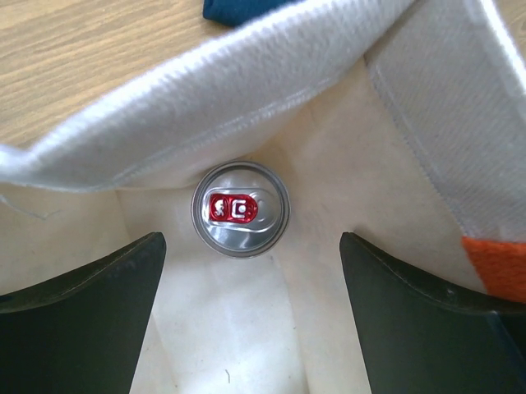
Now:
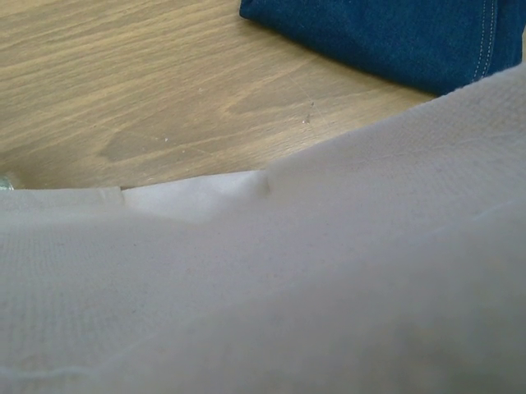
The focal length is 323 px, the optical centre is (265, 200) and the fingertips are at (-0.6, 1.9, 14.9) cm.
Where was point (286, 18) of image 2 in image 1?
[242, 17]
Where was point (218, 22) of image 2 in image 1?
[185, 25]
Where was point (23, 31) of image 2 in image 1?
[12, 44]
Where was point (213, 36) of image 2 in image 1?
[182, 37]
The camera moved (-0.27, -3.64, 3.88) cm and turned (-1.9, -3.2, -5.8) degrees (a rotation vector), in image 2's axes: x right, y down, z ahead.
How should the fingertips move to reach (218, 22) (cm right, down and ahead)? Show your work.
In image 1: (185, 25)
Lens distortion: small
Without the rotation = (185, 25) rotated by (1.9, 3.2, 5.8) degrees = (221, 6)
Parallax in y = 6 - 22 = -16 px
Pixels from centre = 6 - 200 = -194 px
Depth = (focal length * move down - pixels from centre * move ahead) / parallax = (323 * (-3.64) - (-194) * 3.88) / (-16) = (-1175.72 - (-752.72)) / (-16) = -423 / (-16) = 26.4 cm
Right of the camera: about -3.9 cm
Down from the camera: about -14.7 cm
From the fingertips = (right, down, depth) - fingertips = (-3.9, -14.7, 26.4) - (-0.6, 1.9, 14.9) = (-3.3, -16.6, 11.5) cm
Between the fingers? no
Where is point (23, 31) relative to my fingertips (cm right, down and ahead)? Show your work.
In image 1: (12, 44)
Lens distortion: small
Without the rotation = (12, 44) rotated by (1.9, 3.2, 5.8) degrees = (53, 14)
Parallax in x = 53 - 23 = 30 px
Pixels from centre = 53 - 265 = -212 px
Depth = (focal length * move right - pixels from centre * move ahead) / parallax = (323 * (-0.27) - (-212) * 3.88) / 30 = (-87.21 - (-822.56)) / 30 = 735.35 / 30 = 24.5 cm
Right of the camera: about -18.6 cm
Down from the camera: about -13.0 cm
From the fingertips = (right, down, depth) - fingertips = (-18.6, -13.0, 24.5) - (-0.6, 1.9, 14.9) = (-18.0, -14.9, 9.6) cm
Between the fingers? no
